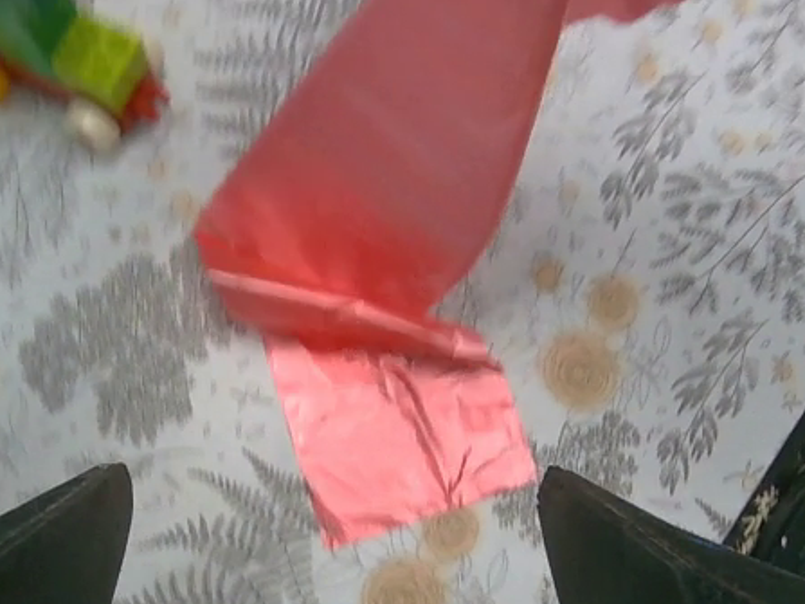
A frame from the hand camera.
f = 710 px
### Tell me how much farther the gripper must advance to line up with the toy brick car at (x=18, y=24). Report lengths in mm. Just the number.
231

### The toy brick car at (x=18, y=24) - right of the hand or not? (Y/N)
N.

